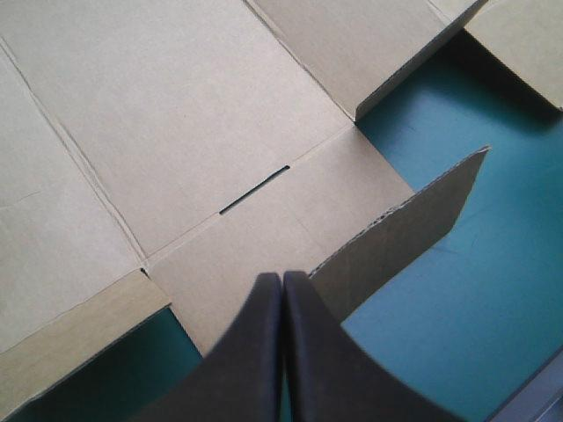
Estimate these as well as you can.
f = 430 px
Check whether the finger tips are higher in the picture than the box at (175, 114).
No.

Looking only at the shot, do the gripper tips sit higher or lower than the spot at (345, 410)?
Higher.

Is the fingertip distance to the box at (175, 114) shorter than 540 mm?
Yes.

